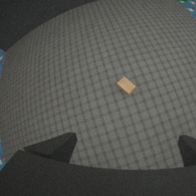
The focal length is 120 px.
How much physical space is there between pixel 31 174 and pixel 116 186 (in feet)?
0.16

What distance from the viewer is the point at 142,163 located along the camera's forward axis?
0.28 metres

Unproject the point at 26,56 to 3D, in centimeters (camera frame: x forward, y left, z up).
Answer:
(54.1, 39.8, 22.3)

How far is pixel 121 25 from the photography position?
1.432ft

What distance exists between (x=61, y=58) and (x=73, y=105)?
211 millimetres

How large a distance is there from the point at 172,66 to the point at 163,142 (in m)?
0.26

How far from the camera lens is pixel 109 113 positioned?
34.9 centimetres

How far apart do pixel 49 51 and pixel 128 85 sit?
398mm

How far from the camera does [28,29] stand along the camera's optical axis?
601mm

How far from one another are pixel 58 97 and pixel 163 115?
35.2 cm

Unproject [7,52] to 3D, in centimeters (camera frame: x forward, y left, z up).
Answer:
(64.1, 66.0, 32.4)

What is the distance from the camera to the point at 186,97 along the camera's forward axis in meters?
0.30

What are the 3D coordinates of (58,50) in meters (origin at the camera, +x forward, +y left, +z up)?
(0.478, 0.182, 0.206)

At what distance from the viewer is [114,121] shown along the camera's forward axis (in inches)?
13.33

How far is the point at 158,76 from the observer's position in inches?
13.37

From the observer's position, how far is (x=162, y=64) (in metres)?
0.35

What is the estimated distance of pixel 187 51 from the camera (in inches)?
13.28
